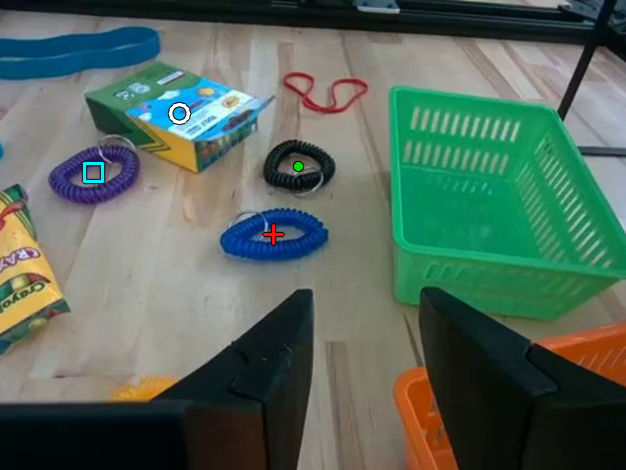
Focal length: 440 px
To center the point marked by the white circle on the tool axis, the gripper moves 119 mm left and 32 mm up.
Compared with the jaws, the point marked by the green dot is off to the left.
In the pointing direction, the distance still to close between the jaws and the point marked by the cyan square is 188 mm.
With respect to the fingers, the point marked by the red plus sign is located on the left.
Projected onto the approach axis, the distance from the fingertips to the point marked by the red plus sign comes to 151 mm.
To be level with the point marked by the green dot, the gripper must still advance 215 mm.
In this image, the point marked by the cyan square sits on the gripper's left.
